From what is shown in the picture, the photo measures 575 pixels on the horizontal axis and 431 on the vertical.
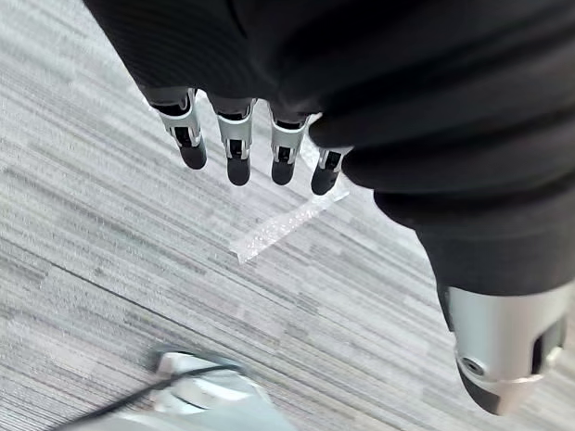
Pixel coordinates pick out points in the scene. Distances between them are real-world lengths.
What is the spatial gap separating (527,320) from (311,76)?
0.081 metres

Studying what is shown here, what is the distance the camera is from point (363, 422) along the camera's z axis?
558 mm

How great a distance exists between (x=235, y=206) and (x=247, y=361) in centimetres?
32.8

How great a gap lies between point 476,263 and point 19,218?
733 millimetres

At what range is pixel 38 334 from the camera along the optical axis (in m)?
0.499

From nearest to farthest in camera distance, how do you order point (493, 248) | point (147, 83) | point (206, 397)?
1. point (493, 248)
2. point (147, 83)
3. point (206, 397)

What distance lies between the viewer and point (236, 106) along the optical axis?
113mm

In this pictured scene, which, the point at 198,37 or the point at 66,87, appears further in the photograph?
the point at 66,87

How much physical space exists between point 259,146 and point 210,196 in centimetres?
17.5

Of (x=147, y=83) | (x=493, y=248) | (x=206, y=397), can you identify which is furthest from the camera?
(x=206, y=397)

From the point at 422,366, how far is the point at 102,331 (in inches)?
26.33

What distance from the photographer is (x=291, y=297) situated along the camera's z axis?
60.8cm

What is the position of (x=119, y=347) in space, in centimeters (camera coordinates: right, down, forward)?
(-30.8, 24.2, 51.8)

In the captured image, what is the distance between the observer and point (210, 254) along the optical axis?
600 mm

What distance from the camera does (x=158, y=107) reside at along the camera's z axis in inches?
4.65

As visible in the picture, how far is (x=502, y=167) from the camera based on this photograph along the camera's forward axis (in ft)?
0.164

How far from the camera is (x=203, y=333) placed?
553 millimetres

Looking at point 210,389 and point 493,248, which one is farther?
point 210,389

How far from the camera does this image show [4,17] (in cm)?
64.9

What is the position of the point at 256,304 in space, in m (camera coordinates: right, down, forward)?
(-0.065, 0.189, 0.589)

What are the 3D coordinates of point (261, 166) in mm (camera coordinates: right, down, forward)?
(-64, -119, 688)

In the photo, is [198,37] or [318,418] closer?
[198,37]

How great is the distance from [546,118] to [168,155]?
0.683 meters
